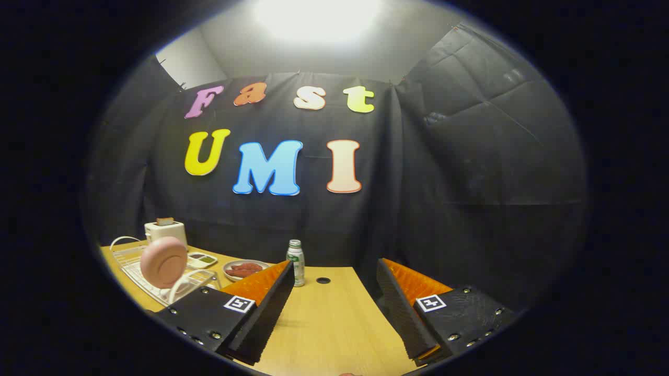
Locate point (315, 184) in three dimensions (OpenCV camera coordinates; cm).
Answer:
(-11.4, -5.6, 80.2)

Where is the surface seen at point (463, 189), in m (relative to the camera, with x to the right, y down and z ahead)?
(0.456, -0.023, 0.510)

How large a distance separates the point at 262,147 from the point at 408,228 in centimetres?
86.0

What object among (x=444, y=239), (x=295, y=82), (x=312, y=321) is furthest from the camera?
(x=295, y=82)

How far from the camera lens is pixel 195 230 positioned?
0.652m

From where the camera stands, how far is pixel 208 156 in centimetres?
72.2

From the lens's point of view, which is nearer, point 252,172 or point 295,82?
point 252,172

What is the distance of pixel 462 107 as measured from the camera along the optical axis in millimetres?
462

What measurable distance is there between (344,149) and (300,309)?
805mm

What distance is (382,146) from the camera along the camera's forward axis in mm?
884

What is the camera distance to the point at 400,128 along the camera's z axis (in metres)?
0.878

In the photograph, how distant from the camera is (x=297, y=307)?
1.146 feet

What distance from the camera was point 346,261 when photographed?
76.9 centimetres

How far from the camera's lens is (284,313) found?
0.312 meters

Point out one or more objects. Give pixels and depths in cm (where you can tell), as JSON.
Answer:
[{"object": "white wire dish rack", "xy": [137, 271]}, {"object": "small bottle", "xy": [295, 262]}, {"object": "pink plate", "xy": [163, 262]}, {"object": "small white tray", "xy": [201, 259], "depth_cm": 50.2}, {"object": "white toaster", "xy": [166, 230]}, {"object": "wooden table", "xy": [334, 324]}]

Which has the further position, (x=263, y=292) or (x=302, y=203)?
(x=302, y=203)

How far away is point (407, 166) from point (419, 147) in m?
0.135

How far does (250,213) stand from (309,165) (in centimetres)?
39.0
